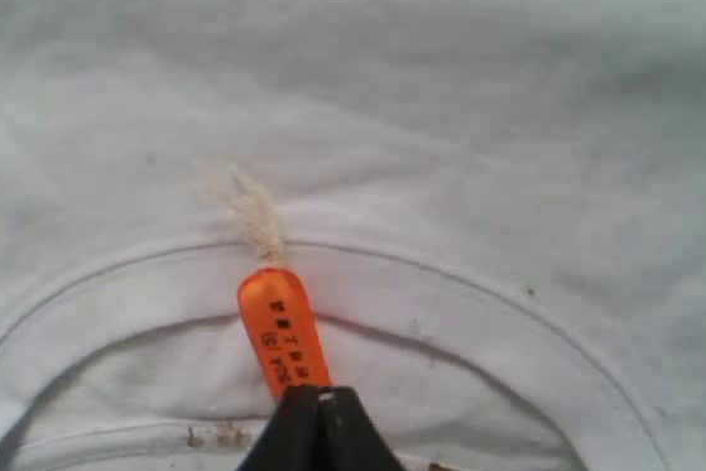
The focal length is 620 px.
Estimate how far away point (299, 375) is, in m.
0.145
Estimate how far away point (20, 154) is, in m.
0.155
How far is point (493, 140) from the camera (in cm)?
13.5
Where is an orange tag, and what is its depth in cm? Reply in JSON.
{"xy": [274, 307], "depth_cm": 13.6}
